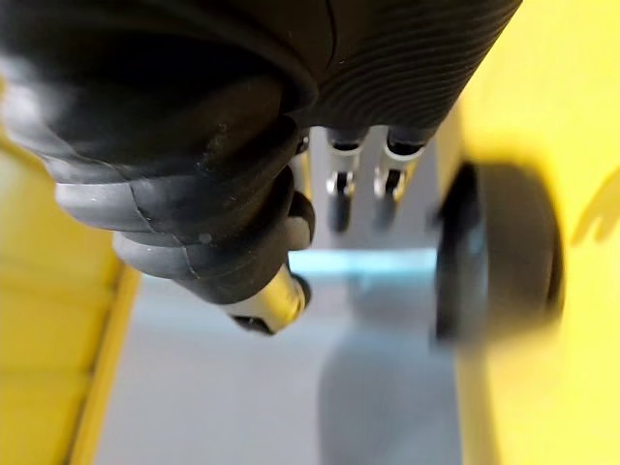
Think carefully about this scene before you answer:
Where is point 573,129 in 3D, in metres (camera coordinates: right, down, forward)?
(0.130, -0.055, 0.138)

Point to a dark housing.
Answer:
(498, 252)

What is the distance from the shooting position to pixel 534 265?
12.2 centimetres

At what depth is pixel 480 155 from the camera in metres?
0.201

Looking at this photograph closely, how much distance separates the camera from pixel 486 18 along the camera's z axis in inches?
2.68

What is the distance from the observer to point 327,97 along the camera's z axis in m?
0.083

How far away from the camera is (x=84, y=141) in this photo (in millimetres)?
46

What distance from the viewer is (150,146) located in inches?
1.83

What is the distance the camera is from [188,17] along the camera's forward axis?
0.141 ft

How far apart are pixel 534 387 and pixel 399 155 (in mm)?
140

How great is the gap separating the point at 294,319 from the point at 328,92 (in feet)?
0.294

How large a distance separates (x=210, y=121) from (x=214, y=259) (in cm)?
4.2

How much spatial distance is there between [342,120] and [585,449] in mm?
166

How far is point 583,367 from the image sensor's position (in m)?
0.124

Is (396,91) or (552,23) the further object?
(552,23)

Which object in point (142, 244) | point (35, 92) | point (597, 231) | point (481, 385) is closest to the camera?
point (35, 92)

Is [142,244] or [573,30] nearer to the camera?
[142,244]

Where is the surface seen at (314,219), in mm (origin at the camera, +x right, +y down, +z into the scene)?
(5, -11, 130)
